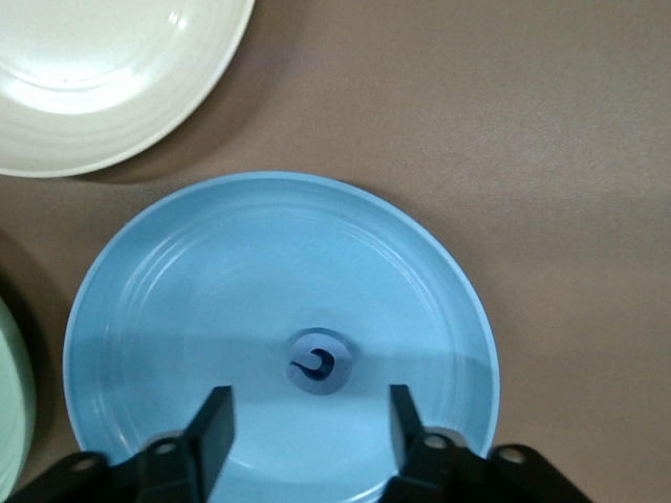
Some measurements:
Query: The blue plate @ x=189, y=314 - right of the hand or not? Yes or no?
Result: no
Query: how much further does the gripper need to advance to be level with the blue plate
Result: It's 3.4 centimetres.
